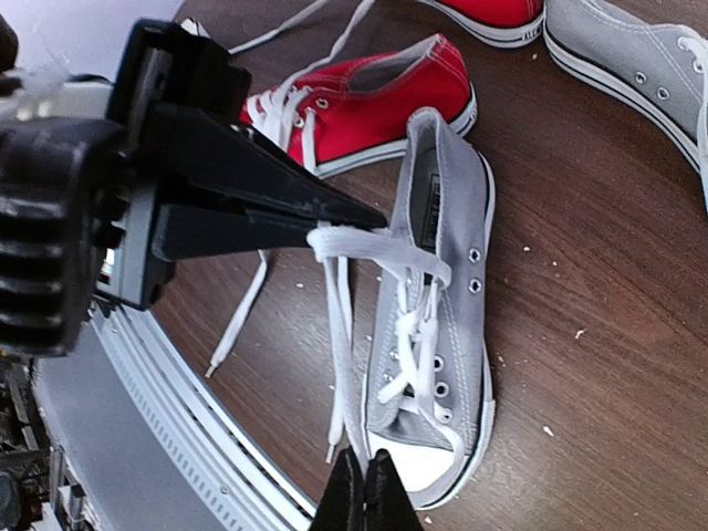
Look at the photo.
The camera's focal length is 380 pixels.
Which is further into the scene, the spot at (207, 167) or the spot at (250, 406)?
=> The spot at (250, 406)
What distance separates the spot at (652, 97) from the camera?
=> 17 centimeters
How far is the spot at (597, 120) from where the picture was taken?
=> 22 centimeters
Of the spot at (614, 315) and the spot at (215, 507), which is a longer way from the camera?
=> The spot at (215, 507)
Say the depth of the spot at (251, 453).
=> 32 centimeters
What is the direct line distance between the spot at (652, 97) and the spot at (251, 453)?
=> 43 centimeters
